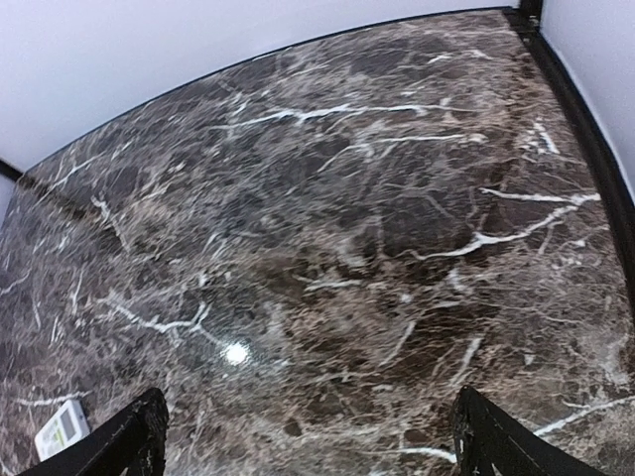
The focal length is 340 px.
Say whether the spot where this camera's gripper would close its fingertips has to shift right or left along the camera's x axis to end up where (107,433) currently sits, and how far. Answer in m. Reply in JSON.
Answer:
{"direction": "left", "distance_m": 0.050}

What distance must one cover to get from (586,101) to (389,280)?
33.2 centimetres

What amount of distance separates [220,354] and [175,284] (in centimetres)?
9.8

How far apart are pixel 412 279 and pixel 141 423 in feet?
0.753

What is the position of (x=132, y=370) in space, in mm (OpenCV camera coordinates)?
(-195, 146, 324)

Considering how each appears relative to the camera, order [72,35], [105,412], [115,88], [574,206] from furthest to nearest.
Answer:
[115,88] → [72,35] → [105,412] → [574,206]

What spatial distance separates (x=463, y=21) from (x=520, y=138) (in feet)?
0.677

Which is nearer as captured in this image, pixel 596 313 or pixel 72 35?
pixel 596 313

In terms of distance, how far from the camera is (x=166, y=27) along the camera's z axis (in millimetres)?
413

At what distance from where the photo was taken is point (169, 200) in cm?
39.5

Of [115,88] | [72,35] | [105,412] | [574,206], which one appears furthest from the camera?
[115,88]

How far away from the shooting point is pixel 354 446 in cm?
22.9

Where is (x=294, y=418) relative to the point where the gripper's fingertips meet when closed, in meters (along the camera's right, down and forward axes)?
(-0.012, 0.096, 0.159)

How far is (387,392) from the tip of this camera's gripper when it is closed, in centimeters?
17.0

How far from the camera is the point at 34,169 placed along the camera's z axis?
2.105ft

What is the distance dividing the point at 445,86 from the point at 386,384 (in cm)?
30.1

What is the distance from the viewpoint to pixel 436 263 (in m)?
0.263

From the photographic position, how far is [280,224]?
1.069ft

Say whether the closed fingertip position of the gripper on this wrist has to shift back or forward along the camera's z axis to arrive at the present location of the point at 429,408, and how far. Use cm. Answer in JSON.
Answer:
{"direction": "forward", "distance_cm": 12.9}

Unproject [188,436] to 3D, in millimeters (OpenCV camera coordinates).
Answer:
(-115, 190, 275)

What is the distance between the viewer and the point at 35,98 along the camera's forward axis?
492mm

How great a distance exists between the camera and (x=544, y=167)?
255mm

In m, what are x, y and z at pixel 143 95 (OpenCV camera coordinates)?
(-0.302, -0.262, 0.536)

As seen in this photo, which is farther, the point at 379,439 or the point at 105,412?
the point at 105,412

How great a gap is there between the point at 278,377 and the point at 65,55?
60.2cm

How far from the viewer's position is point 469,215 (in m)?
0.266

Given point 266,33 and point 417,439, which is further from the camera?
point 266,33
